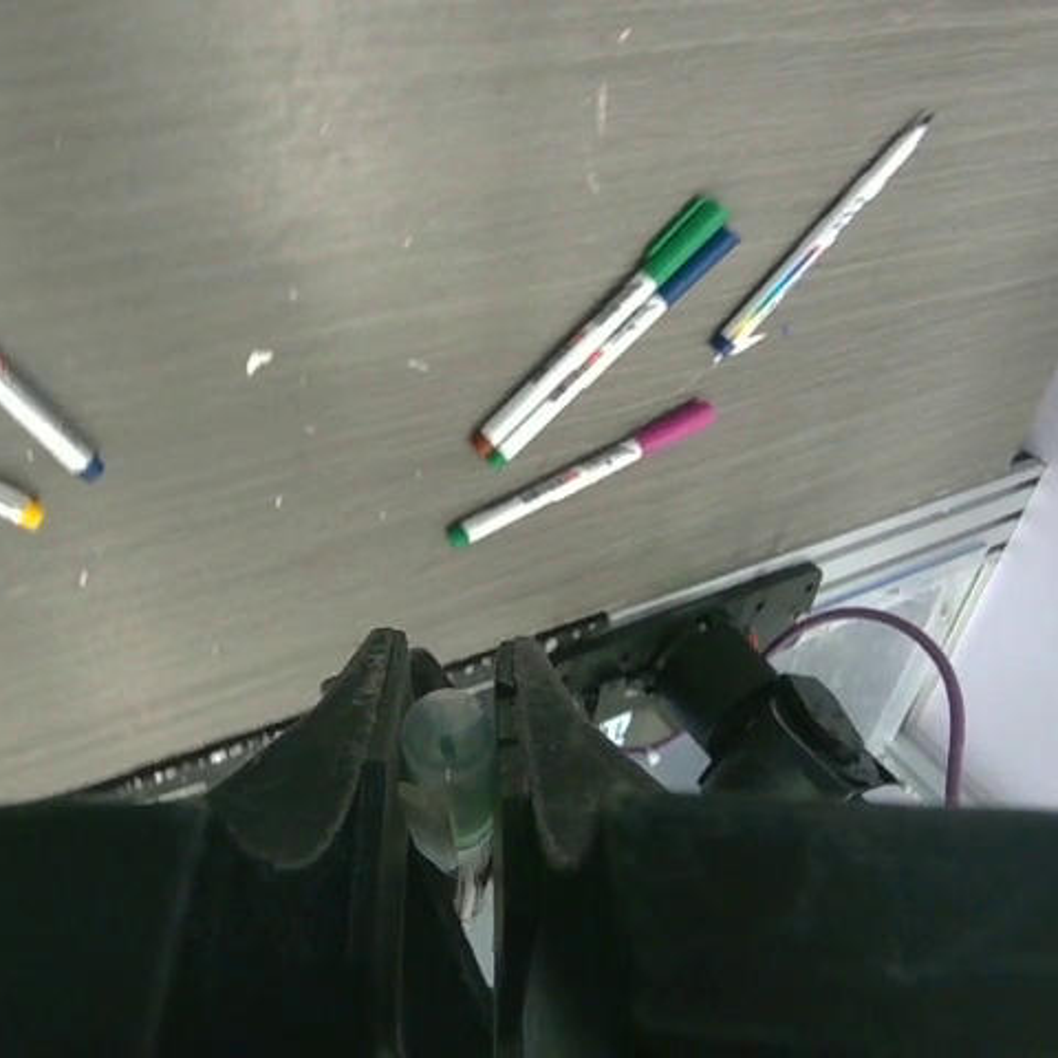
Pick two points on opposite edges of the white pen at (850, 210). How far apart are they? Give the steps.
True size ≈ 13.5 cm
Opposite edges: (715, 361), (929, 123)
Apparent size = √((929 - 715)² + (361 - 123)²) = 320 px
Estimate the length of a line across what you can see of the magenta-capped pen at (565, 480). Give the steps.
True size ≈ 14.1 cm
Opposite edges: (448, 539), (711, 408)
Apparent size = √((711 - 448)² + (539 - 408)²) = 294 px
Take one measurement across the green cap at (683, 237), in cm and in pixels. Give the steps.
True size ≈ 4.0 cm
Opposite edges: (647, 274), (719, 203)
Apparent size = √((719 - 647)² + (274 - 203)²) = 101 px
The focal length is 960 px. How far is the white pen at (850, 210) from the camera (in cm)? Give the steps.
Depth = focal length × true size / apparent size = 960 × 13.5 / 320 = 40.5 cm
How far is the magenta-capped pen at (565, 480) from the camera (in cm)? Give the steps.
Depth = focal length × true size / apparent size = 960 × 14.1 / 294 = 46.0 cm
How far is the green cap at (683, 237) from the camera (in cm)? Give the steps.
Depth = focal length × true size / apparent size = 960 × 4.0 / 101 = 38.0 cm
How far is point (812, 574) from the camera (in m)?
0.59
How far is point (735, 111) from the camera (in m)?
0.37
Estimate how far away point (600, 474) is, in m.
0.45
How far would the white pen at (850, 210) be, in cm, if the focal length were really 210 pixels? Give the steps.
Depth = focal length × true size / apparent size = 210 × 13.5 / 320 = 8.9 cm
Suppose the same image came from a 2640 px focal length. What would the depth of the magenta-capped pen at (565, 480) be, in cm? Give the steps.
Depth = focal length × true size / apparent size = 2640 × 14.1 / 294 = 126.6 cm
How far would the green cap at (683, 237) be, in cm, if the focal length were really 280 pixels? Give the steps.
Depth = focal length × true size / apparent size = 280 × 4.0 / 101 = 11.1 cm
